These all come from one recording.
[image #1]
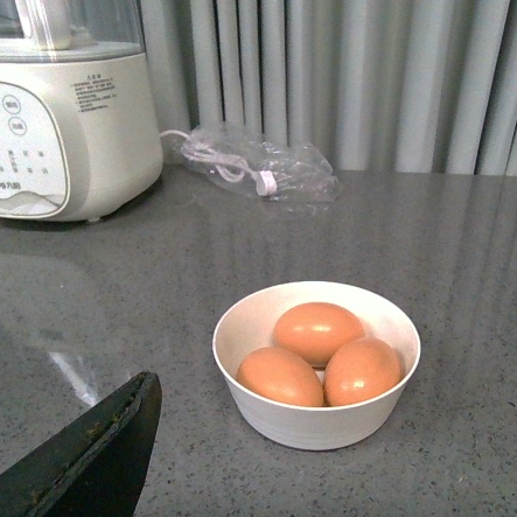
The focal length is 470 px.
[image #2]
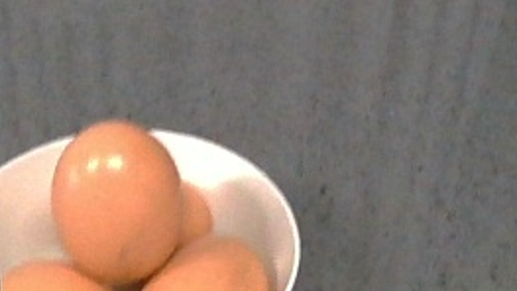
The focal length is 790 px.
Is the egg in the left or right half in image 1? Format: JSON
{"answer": "right"}
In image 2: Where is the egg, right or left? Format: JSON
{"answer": "left"}
